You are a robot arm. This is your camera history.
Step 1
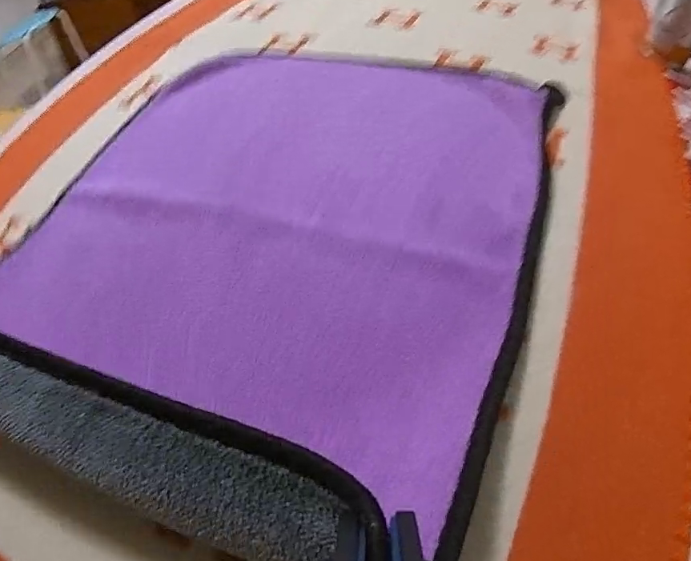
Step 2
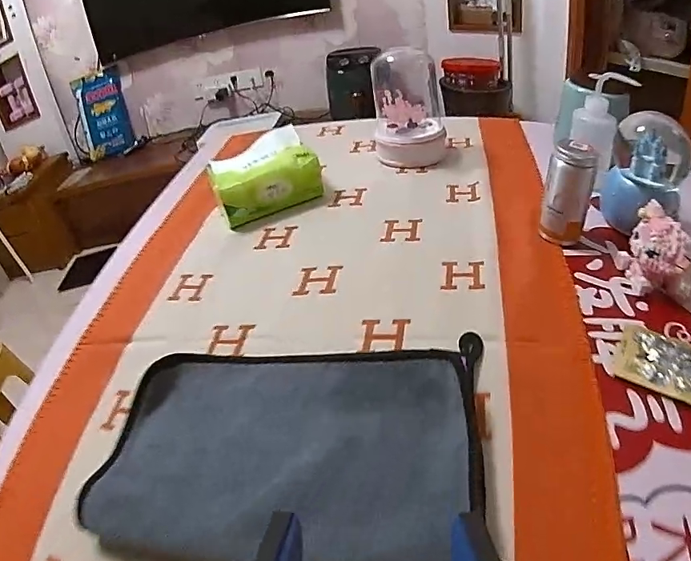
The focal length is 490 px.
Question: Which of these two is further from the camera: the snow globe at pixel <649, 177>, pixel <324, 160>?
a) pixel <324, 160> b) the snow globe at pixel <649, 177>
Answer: a

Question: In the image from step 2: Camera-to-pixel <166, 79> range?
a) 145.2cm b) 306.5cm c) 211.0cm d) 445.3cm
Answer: c

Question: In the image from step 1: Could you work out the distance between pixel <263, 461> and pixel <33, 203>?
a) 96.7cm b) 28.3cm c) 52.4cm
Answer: b

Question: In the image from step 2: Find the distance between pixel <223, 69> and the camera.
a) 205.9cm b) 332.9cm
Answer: a

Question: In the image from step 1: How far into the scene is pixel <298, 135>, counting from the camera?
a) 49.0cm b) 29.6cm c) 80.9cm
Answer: b

